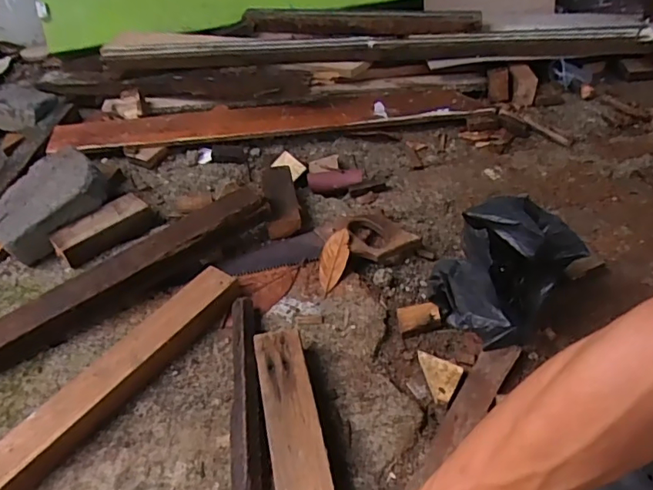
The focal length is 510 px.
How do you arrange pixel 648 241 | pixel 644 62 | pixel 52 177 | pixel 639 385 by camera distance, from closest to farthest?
pixel 639 385
pixel 648 241
pixel 52 177
pixel 644 62

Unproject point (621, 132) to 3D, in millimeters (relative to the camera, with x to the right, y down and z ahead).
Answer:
(585, -224, 1017)

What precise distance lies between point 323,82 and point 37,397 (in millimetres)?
724

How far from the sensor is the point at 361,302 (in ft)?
2.442

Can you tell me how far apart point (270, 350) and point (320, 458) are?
5.96 inches

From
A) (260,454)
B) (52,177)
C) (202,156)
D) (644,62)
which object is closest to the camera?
(260,454)

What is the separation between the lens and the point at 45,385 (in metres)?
0.685

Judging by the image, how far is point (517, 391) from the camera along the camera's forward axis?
1.088ft

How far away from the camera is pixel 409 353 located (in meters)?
0.697

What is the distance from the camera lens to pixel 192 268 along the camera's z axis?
801 millimetres

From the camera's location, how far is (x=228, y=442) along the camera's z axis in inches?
24.00

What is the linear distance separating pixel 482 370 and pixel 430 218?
11.38 inches

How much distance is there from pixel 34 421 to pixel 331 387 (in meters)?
0.357

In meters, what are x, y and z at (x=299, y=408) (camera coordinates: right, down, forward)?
(-0.030, 0.187, 0.585)

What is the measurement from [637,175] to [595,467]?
771mm

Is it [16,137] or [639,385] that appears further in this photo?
[16,137]

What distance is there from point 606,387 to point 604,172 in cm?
74.2

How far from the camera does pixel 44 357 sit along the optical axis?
0.715 metres

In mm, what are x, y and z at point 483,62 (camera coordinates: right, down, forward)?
(325, -379, 1065)

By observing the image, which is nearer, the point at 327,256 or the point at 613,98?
the point at 327,256

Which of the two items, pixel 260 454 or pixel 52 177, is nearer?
pixel 260 454

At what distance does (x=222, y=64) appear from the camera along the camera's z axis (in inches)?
41.30

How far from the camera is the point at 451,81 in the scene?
1.091 meters
